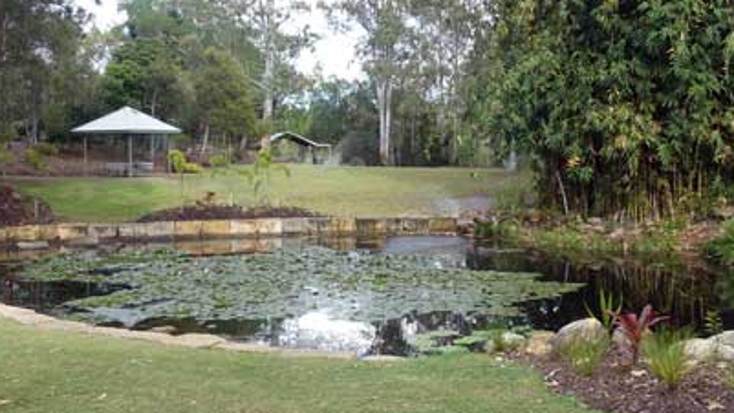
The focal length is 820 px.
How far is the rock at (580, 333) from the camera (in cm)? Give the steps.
Opposite edges: (552, 340), (606, 328)
Real size ≈ 37.4 cm
Apparent size = √((606 - 552)² + (340 - 328)²) = 55 px
Depth = focal length · real size / apparent size = 820 · 37.4 / 55 = 557.6 cm
